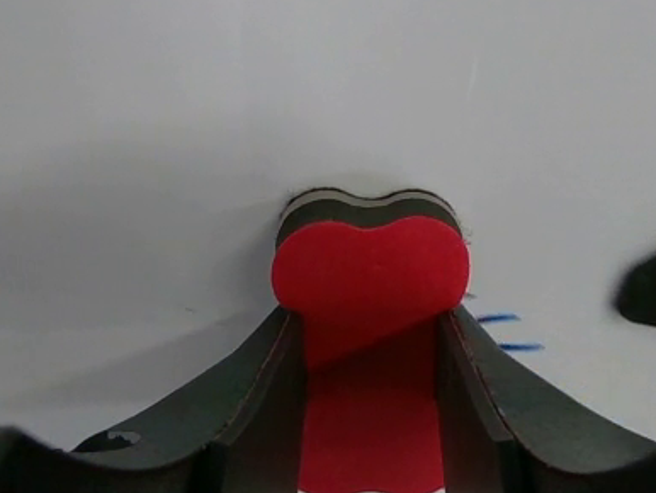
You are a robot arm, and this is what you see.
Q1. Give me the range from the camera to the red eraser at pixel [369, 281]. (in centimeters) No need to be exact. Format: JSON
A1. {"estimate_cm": 13}

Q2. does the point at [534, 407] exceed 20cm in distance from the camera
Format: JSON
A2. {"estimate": false}

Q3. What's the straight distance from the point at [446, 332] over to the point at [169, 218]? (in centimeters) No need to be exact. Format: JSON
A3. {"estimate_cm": 7}

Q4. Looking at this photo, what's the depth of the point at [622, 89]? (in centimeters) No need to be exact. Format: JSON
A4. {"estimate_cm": 14}

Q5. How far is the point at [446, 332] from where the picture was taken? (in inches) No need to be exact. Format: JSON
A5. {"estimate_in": 5}

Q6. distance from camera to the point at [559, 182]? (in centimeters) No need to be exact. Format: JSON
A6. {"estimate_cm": 14}

